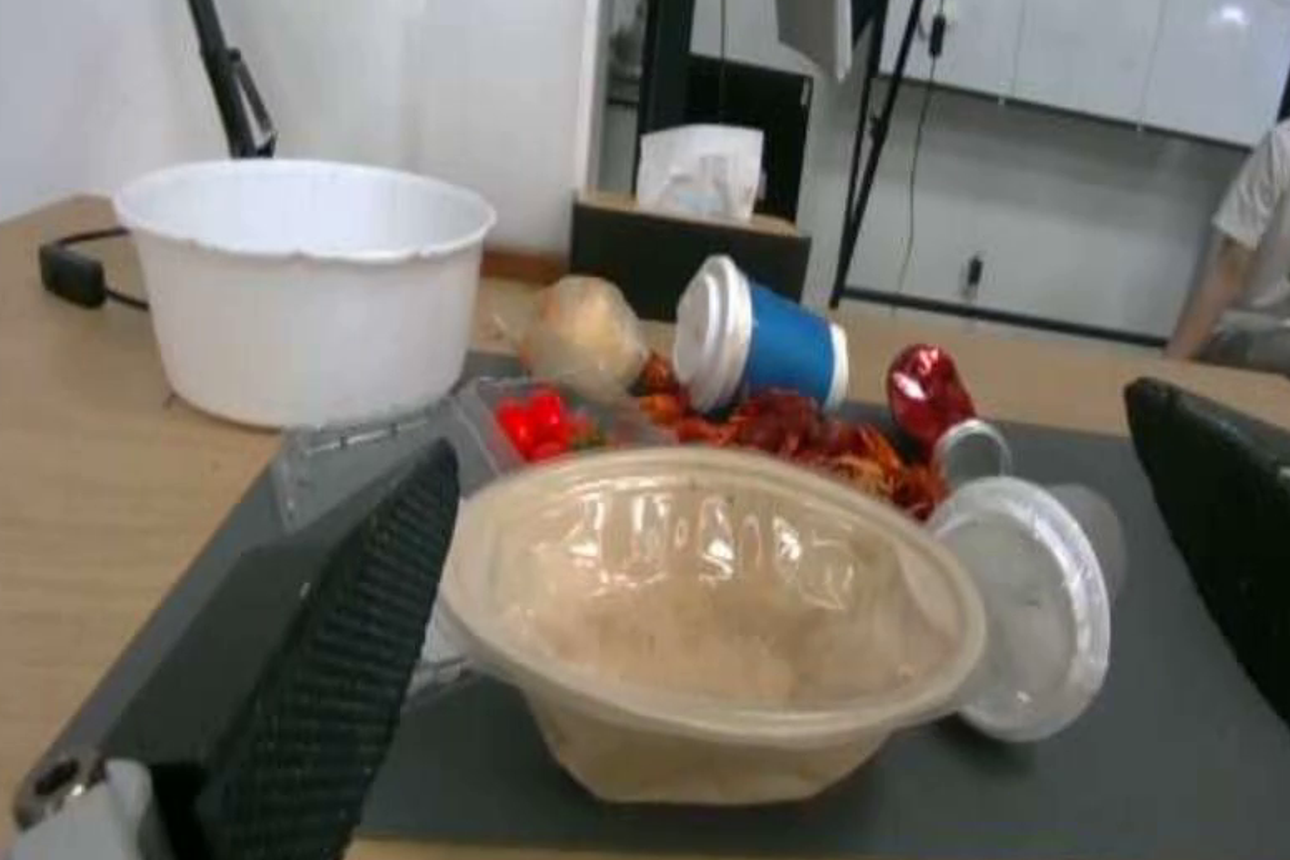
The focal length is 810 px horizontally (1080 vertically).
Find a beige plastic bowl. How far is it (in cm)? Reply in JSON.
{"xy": [719, 623], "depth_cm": 33.6}
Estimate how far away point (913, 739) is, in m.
0.33
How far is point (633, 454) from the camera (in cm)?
34.4
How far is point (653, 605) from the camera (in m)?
0.33
